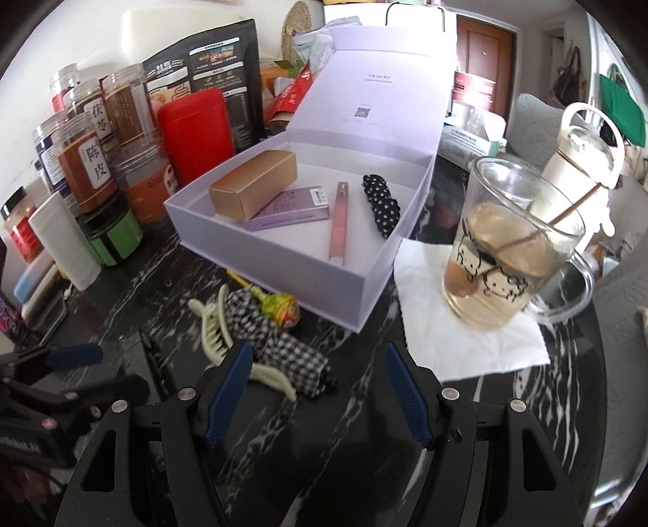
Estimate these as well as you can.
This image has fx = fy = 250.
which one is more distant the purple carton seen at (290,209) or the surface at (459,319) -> purple carton seen at (290,209)
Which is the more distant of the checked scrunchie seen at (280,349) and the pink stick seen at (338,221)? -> pink stick
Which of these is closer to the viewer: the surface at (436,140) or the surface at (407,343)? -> surface at (407,343)
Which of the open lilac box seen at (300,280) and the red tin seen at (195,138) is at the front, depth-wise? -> open lilac box
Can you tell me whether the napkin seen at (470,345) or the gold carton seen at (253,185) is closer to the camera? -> napkin
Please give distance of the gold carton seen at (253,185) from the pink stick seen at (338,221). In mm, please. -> 90
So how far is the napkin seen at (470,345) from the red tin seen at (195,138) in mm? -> 375
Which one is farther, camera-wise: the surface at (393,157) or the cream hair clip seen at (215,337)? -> surface at (393,157)
